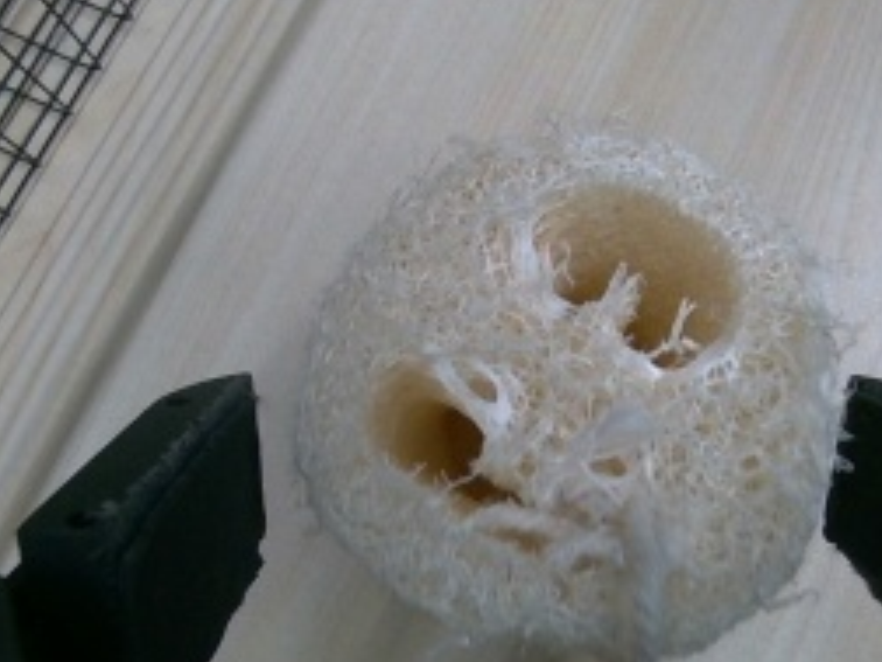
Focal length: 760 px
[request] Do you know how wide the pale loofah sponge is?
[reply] 5.8 cm.
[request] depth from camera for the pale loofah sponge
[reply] 8.2 cm.
